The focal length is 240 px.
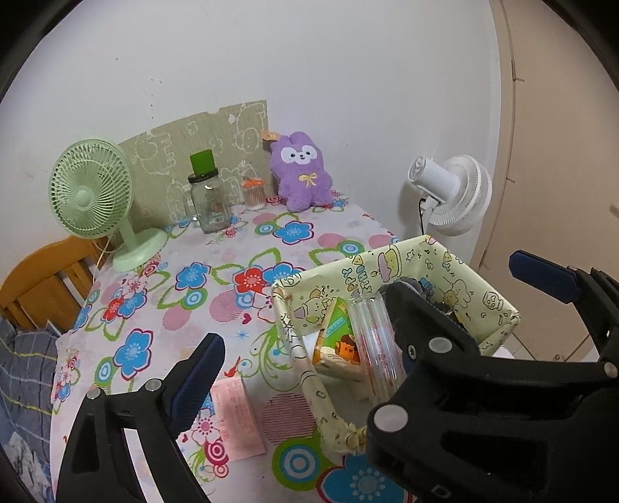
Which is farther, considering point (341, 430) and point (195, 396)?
point (341, 430)

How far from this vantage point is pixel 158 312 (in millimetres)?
328

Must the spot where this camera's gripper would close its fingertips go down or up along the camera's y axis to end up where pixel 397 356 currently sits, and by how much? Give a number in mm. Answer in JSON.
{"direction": "down", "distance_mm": 38}

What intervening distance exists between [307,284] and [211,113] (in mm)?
535

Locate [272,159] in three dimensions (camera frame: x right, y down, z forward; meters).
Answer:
(-0.097, -0.274, 0.540)

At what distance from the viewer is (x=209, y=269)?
40.4 centimetres

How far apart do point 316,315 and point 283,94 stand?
1.864 ft

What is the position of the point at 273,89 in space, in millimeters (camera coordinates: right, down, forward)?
(-100, -466, 479)

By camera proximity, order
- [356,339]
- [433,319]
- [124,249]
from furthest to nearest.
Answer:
[124,249]
[356,339]
[433,319]

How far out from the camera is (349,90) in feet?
1.757

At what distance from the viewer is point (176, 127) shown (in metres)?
0.449

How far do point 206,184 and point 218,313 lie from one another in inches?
11.41

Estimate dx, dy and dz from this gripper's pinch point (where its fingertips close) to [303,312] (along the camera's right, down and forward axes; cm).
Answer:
(-0.9, 0.8, 11.3)

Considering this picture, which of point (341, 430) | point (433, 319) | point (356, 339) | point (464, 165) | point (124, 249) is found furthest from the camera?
point (464, 165)

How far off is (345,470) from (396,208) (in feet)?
2.787

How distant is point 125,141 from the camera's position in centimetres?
40.7

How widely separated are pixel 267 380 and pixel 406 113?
829 millimetres

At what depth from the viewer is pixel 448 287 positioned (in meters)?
0.236

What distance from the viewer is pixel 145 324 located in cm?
30.9

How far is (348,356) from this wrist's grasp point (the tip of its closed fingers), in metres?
0.090

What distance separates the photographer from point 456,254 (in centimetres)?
113.7

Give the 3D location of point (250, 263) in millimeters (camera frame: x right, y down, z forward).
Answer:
(-108, -12, 408)

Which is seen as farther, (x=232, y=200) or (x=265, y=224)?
(x=232, y=200)

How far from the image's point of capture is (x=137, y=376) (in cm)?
23.5

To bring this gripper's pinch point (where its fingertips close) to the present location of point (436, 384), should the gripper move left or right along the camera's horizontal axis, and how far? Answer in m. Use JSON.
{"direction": "right", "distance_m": 0.032}

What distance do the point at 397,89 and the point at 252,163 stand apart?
20.45 inches

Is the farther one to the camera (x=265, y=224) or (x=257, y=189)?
(x=257, y=189)
